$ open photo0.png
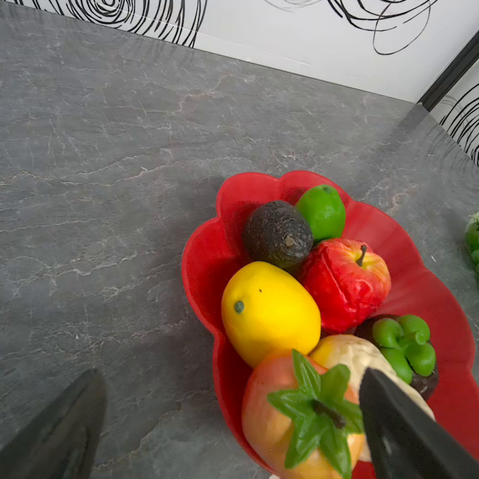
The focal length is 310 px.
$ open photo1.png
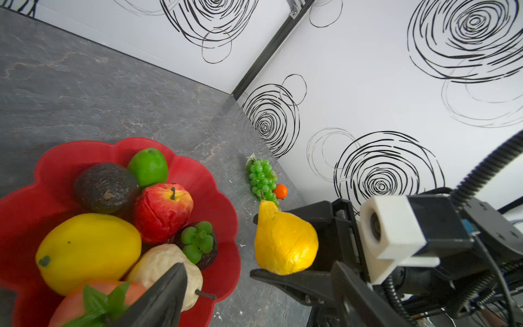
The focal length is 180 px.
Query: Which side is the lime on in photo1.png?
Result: left
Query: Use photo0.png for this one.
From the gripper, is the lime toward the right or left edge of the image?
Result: right
